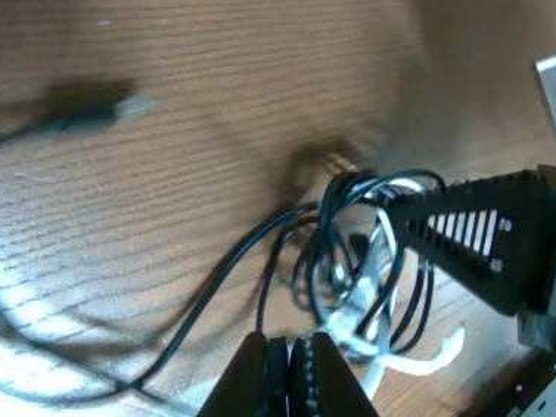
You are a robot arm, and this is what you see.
Could you estimate how far point [211, 330] is from the camera? In millimeters, please. Answer: Approx. 230 mm
What's the distance from my viewpoint to point [162, 274]? In millimeters, please. Answer: Approx. 209 mm
Compute the norm of the vector from point [211, 330] to point [432, 59]. In millimeters, please. Answer: Approx. 211 mm
Is point [108, 0] or is point [432, 59] the farther one from the camera? Answer: Point [432, 59]
Q: distance between point [108, 0] and point [444, 316]? In millimeters, please. Answer: Approx. 304 mm
